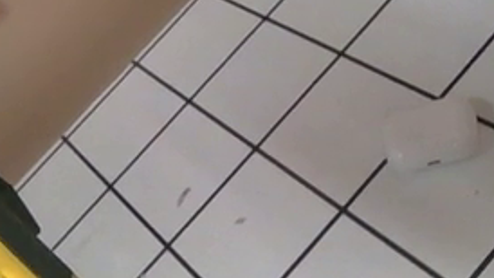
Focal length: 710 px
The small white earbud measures 58 millimeters across.
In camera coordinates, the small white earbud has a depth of 449 millimeters.
